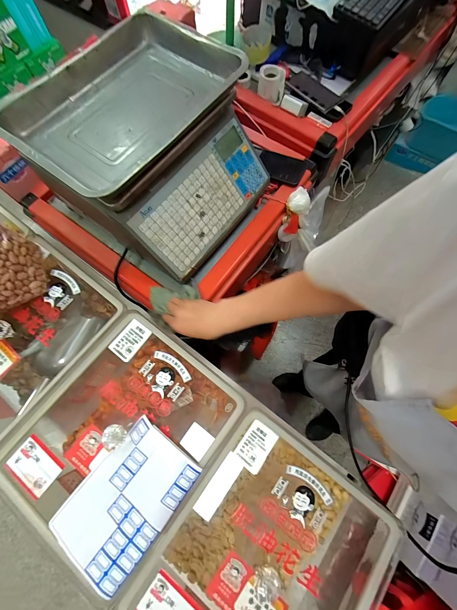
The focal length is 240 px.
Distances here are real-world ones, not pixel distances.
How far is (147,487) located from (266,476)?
0.684 feet

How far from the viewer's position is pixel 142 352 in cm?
47.6

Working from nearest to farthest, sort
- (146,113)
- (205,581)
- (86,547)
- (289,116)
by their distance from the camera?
(86,547)
(205,581)
(146,113)
(289,116)

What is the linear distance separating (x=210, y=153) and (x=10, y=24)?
194.5 cm

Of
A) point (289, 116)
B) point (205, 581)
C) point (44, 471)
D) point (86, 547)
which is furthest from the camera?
point (289, 116)

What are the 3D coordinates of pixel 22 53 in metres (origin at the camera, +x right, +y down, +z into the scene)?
(-1.222, -1.493, 1.472)

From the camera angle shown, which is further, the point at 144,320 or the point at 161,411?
the point at 144,320

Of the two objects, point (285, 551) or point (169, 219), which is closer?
point (285, 551)

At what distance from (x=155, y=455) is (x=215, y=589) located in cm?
16.8

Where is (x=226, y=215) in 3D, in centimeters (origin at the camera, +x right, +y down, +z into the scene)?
(-0.3, -18.7, 50.8)

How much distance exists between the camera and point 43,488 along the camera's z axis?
31.5 cm

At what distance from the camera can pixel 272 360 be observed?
1211mm

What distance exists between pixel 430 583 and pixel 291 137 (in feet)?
4.244

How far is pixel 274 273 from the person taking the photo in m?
0.796

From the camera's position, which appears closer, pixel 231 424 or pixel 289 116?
pixel 231 424

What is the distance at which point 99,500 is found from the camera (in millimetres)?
308

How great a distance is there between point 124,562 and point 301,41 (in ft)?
3.432

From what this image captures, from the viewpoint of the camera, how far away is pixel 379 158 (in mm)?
1206

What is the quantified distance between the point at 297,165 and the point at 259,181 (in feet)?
0.429

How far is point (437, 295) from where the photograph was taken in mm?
161

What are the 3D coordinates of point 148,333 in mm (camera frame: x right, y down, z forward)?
(-129, 47, 391)

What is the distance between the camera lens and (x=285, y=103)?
0.615 meters

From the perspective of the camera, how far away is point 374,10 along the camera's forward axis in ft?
1.642
